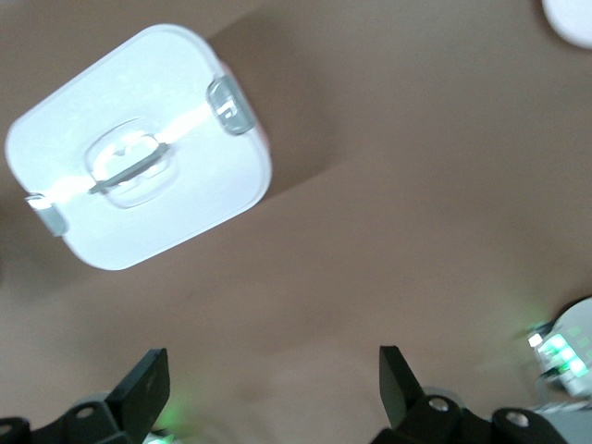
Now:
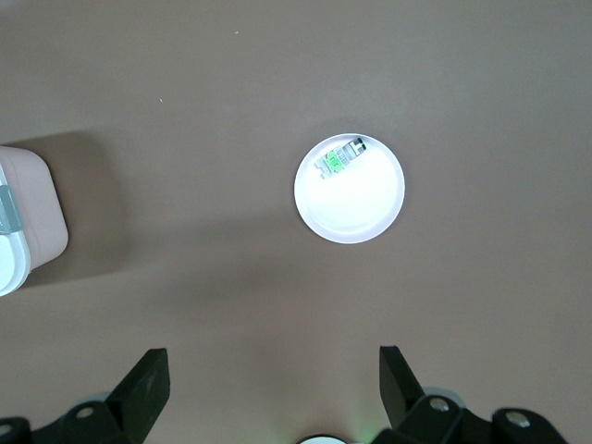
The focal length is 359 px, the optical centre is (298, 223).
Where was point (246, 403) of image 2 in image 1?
[494, 280]
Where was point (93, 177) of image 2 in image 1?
[278, 65]
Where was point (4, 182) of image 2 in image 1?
[224, 73]
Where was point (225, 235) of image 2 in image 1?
[448, 88]
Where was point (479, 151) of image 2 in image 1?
out of view
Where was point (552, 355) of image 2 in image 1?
out of view
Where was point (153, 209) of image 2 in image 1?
[354, 83]
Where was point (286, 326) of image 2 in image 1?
[537, 181]
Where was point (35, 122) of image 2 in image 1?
[200, 21]
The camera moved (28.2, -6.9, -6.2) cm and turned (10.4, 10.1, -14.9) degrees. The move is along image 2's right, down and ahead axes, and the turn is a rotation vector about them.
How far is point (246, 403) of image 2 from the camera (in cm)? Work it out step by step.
In image 1: (494, 280)
Lens distortion: small
With the camera's turn undone = (494, 280) rotated by (-10.4, -10.1, 14.9) degrees = (399, 383)
Shift in x = 399 − 246 = 153 px
Pixels from centre = 399 − 298 = 101 px
Depth = (focal length × move right − pixels from centre × move ahead) / shift = (359 × 28.2 − 101 × (-6.2)) / 153 = (10123.8 − (-626.2)) / 153 = 10750 / 153 = 70.3 cm
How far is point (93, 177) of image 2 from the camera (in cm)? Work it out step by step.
In image 1: (278, 65)
Lens distortion: small
With the camera's turn undone = (278, 65) rotated by (-10.4, -10.1, 14.9) degrees = (249, 128)
Shift in x = 249 − 93 = 156 px
Pixels from centre = 249 − 298 = -49 px
Depth = (focal length × move right − pixels from centre × move ahead) / shift = (359 × 28.2 − (-49) × (-6.2)) / 156 = (10123.8 − 303.8) / 156 = 9820 / 156 = 62.9 cm
